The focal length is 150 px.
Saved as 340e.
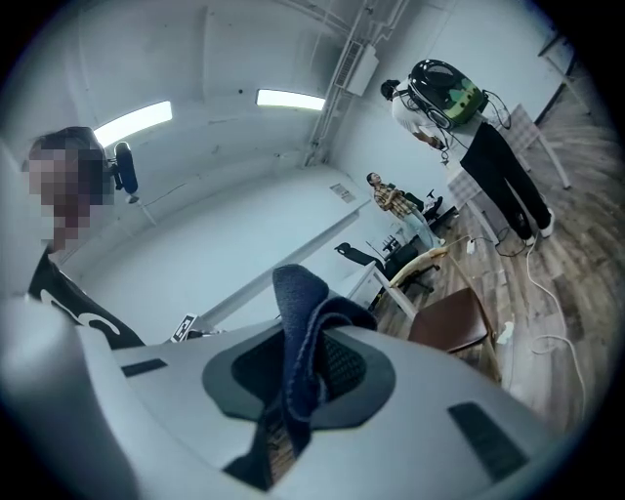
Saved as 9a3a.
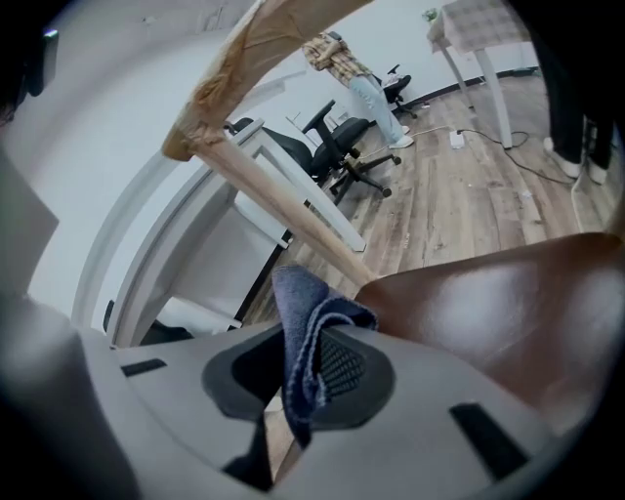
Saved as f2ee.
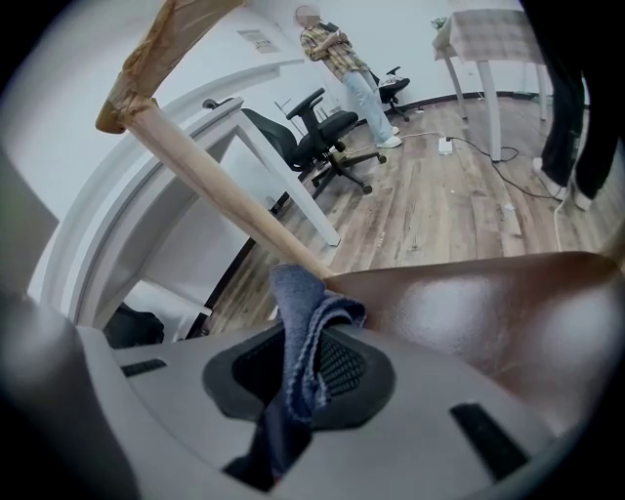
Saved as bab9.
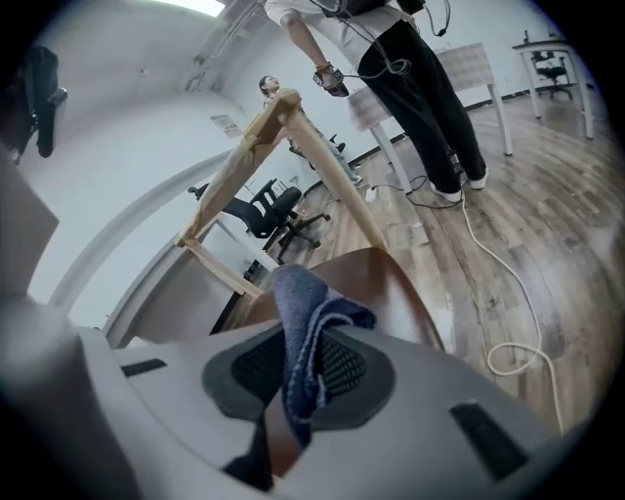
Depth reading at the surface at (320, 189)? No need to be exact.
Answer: 2.6 m.
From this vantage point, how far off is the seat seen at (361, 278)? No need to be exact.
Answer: 0.2 m.
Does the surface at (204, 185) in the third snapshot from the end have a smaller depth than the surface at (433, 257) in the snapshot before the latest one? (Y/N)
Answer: Y.
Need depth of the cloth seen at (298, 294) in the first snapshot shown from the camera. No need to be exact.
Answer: 0.1 m.
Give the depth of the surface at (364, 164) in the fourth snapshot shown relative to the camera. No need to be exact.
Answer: 2.0 m.
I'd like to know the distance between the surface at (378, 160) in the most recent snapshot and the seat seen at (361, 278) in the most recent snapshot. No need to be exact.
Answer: 2.3 m.
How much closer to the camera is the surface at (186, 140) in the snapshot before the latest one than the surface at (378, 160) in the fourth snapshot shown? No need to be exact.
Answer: 1.7 m.
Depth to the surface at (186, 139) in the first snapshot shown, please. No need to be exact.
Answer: 1.3 m.
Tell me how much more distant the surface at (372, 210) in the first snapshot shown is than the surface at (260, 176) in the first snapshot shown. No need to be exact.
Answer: 0.7 m.
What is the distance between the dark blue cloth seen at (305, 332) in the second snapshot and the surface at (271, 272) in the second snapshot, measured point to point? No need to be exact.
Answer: 1.4 m.
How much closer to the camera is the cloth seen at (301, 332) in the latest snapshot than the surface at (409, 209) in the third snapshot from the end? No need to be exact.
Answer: 0.6 m.
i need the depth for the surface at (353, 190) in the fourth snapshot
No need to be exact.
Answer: 0.2 m.
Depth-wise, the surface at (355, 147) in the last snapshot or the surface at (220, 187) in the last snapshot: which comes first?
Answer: The surface at (220, 187) in the last snapshot.
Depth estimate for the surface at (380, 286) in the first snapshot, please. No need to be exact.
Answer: 2.3 m.
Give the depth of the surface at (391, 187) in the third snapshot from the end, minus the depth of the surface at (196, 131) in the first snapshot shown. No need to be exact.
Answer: -0.4 m.
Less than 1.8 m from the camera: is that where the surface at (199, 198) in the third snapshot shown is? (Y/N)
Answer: Y.
